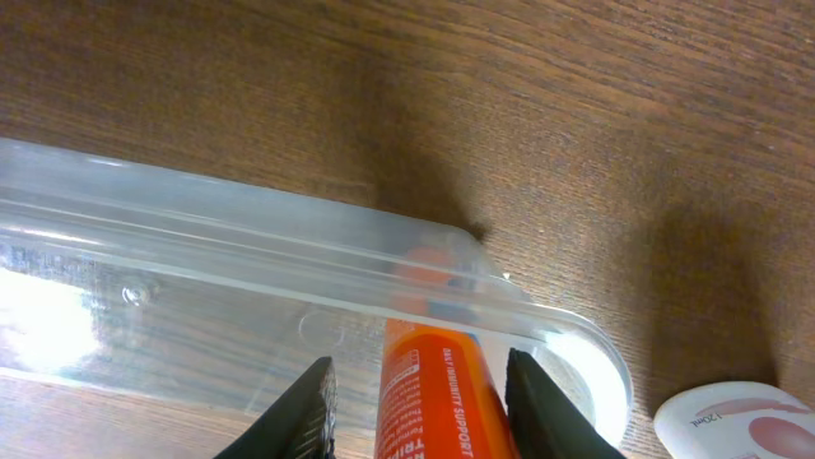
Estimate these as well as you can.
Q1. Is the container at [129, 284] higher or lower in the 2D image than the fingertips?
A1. In the 2D image, the container at [129, 284] appears higher than the fingertips.

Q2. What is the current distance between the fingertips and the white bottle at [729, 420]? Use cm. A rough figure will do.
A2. Distance is 16 cm.

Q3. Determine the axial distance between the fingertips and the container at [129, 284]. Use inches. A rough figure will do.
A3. About 3 in.

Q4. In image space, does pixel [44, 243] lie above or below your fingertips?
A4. Pixel [44, 243] appears above the fingertips in the picture.

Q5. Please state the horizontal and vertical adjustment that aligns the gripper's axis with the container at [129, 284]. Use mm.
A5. Go 123 mm left and 28 mm down.

